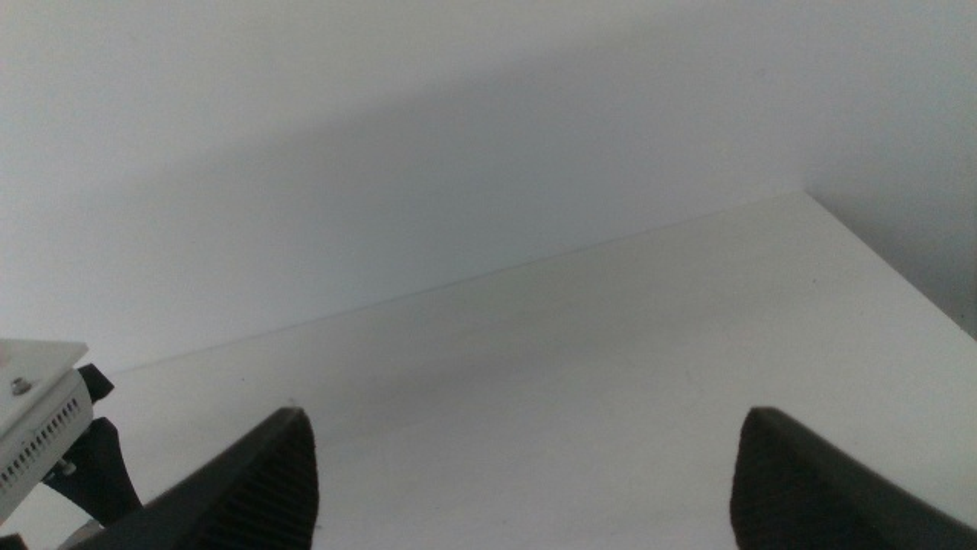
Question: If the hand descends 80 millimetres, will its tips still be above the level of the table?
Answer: Yes.

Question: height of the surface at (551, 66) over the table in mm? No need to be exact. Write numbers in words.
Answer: One hundred seventy-two millimetres.

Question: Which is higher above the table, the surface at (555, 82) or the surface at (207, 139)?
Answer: The surface at (207, 139).

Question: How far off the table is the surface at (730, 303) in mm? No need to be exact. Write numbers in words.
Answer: Zero millimetres.

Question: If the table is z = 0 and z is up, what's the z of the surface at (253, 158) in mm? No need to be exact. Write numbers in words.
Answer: One hundred seventy-two millimetres.

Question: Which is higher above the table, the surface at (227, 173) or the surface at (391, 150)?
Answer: The surface at (227, 173).

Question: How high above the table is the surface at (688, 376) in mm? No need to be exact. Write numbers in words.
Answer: Zero millimetres.

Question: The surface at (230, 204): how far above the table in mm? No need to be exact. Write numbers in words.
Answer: One hundred thirty-nine millimetres.

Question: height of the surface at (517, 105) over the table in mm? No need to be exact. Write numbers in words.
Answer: One hundred fifty millimetres.

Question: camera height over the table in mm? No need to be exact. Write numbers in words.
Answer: Two hundred sixty-five millimetres.

